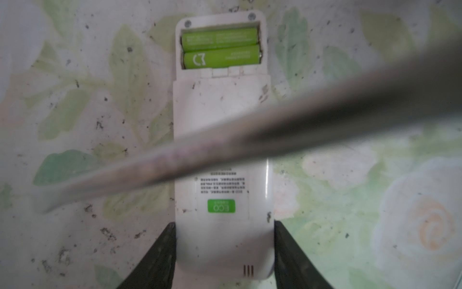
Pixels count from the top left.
Q1. how big is the green battery near (220, 58) lengthwise
I need it in millimeters. Number only.
A1. 43

Q2. distance camera the green battery near (220, 58)
I need it in millimeters. Number only.
A2. 90

